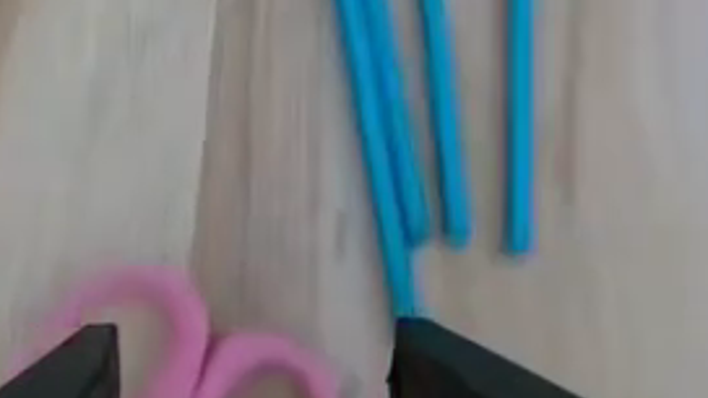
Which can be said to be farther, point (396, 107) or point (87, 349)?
point (396, 107)

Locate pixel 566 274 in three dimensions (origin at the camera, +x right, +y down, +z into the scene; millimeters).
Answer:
(39, 14, 172)

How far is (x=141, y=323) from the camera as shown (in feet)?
0.479

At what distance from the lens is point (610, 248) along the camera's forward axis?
6.91 inches

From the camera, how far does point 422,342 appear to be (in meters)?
0.101

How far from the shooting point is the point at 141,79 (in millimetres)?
152

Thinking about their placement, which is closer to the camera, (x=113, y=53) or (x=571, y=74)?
(x=113, y=53)

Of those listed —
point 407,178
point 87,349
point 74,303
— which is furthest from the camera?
point 407,178

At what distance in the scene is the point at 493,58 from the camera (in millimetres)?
174

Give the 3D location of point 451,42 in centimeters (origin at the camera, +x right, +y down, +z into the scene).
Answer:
(1.8, -3.0, 17.1)

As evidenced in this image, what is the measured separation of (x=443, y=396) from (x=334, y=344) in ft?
0.215

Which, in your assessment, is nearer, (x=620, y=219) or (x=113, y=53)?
(x=113, y=53)

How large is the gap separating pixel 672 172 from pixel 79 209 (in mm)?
116

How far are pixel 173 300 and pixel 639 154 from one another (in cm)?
9.6

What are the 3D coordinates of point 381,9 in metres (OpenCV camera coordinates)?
(0.004, -0.036, 0.167)

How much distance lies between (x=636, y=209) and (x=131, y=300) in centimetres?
9.9

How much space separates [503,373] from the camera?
9.3 centimetres

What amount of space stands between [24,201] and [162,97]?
32mm

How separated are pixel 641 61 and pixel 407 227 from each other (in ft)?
0.198

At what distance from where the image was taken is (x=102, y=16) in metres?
0.151

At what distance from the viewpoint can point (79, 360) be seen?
0.088 metres

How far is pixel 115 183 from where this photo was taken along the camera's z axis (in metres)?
0.148

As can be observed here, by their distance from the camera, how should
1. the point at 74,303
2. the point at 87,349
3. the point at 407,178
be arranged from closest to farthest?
the point at 87,349 < the point at 74,303 < the point at 407,178
